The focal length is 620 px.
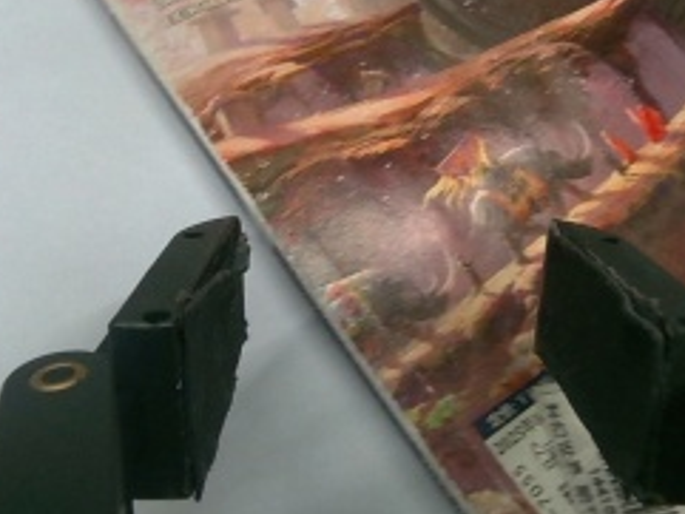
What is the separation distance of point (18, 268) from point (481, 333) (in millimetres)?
93

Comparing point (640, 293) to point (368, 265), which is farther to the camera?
point (368, 265)

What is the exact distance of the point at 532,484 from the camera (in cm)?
10.8

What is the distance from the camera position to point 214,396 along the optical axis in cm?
8.2

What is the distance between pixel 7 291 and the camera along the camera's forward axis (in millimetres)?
120

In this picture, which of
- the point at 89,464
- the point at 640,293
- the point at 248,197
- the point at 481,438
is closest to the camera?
the point at 89,464

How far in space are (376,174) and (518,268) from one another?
3.7 cm

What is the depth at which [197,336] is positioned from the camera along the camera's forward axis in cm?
7.4

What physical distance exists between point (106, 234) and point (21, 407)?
7.3 centimetres

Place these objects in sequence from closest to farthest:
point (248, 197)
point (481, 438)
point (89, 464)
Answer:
point (89, 464), point (481, 438), point (248, 197)

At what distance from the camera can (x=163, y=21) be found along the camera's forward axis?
0.16 m

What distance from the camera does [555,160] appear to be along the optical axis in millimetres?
143

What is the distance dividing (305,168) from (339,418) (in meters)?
0.06

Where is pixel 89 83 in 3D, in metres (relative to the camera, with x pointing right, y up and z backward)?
(-0.062, 0.043, -0.149)

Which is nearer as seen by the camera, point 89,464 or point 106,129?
point 89,464

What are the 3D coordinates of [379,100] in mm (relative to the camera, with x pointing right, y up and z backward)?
(9, 38, -149)

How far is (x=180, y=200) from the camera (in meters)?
0.13

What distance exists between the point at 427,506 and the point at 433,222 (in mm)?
56

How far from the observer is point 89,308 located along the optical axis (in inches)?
4.73

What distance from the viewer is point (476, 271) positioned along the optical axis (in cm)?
12.7

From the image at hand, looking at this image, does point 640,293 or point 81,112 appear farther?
point 81,112

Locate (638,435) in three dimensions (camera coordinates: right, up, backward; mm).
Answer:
(35, -21, -74)
